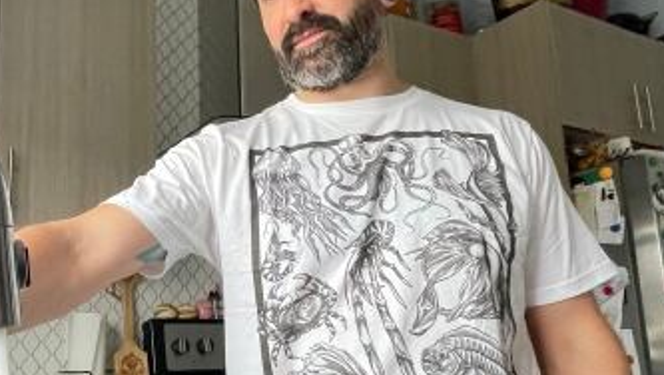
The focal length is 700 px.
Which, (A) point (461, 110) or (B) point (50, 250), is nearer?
(B) point (50, 250)

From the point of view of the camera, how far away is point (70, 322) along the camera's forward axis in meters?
1.89

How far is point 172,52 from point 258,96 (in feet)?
1.64

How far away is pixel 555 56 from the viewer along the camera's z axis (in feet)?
8.49

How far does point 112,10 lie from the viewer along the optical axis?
1843mm

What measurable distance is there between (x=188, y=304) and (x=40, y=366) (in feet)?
1.61

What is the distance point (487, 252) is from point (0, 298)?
746 mm

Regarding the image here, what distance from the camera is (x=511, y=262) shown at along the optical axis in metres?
1.00

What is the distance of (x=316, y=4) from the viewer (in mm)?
1102

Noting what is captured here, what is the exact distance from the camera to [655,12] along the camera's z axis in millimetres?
3198

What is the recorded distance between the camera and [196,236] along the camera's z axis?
97cm

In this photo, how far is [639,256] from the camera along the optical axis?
2229mm

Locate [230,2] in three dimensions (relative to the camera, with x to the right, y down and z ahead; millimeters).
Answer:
(-308, -546, 2076)

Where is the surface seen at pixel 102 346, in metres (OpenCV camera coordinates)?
(-0.61, 0.43, 1.80)

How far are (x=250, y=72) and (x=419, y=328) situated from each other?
1260mm

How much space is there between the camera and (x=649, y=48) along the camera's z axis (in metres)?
2.94

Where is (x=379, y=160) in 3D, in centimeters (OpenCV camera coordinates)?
(6, -4, 100)

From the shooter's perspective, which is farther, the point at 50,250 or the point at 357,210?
the point at 357,210

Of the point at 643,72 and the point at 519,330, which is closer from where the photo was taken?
the point at 519,330

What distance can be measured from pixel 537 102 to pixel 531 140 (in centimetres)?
156

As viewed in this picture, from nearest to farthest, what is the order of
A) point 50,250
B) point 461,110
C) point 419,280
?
point 50,250
point 419,280
point 461,110

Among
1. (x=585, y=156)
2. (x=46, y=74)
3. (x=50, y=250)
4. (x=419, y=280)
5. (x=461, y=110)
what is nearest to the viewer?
(x=50, y=250)

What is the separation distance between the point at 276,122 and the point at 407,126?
0.19m
